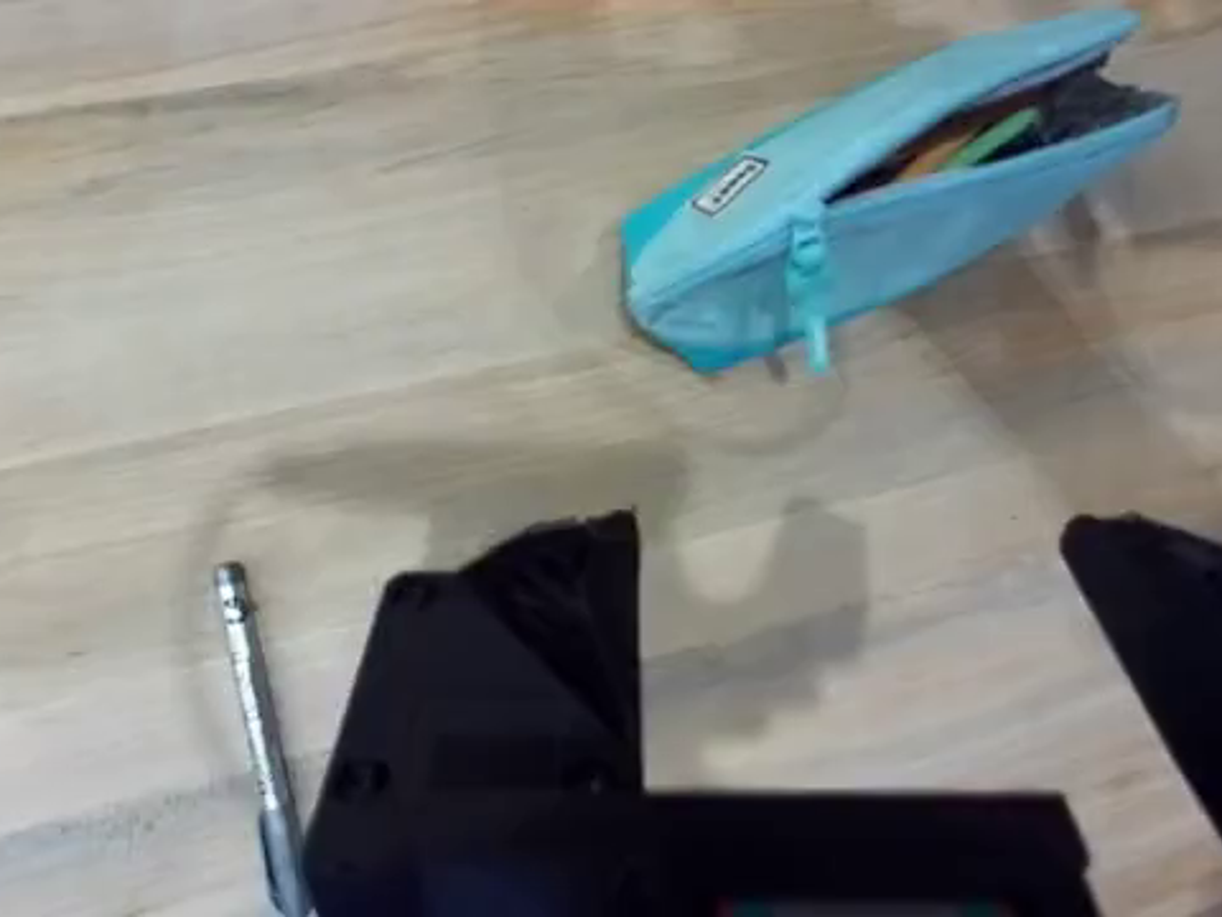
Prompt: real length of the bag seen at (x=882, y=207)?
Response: 22.3cm.

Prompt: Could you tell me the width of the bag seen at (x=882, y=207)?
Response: 8.4cm.

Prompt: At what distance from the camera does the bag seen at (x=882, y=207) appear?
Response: 33.3cm.

